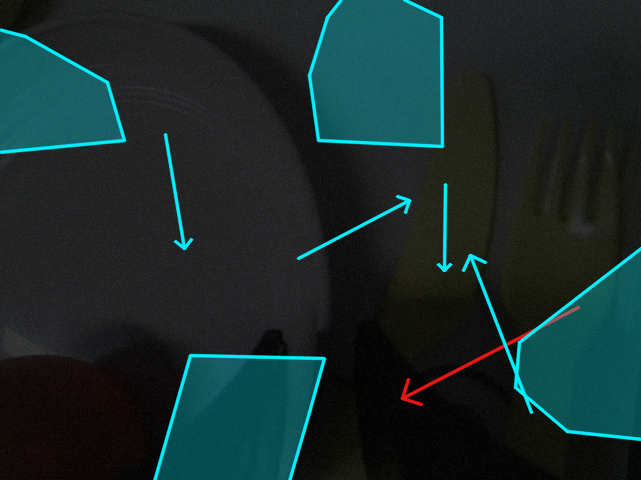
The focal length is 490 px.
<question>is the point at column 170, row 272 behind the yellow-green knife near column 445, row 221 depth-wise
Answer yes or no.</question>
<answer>yes</answer>
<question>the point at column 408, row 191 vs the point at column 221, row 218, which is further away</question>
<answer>point at column 221, row 218</answer>
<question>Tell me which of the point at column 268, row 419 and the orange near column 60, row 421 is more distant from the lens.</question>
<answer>orange near column 60, row 421</answer>
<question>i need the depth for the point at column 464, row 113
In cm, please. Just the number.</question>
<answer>13.7</answer>
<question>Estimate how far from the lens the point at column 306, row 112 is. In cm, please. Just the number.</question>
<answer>16.1</answer>
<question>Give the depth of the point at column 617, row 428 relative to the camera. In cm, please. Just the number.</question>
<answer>11.0</answer>
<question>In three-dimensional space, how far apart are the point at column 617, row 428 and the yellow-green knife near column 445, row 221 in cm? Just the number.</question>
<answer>6.1</answer>
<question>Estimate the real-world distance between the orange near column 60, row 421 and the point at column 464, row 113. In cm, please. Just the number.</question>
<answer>13.2</answer>
